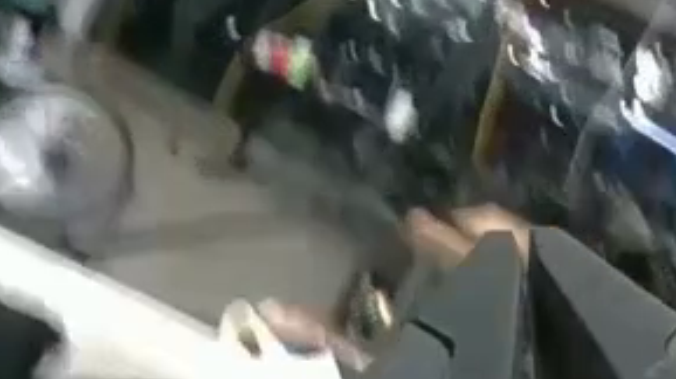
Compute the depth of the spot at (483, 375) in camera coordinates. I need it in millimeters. 65 mm
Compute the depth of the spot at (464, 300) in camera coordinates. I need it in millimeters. 81 mm
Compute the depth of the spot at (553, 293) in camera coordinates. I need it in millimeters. 85 mm
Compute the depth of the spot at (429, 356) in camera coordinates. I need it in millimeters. 69 mm
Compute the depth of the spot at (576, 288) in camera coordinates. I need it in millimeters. 82 mm
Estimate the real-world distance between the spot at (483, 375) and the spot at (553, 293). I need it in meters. 0.024 m
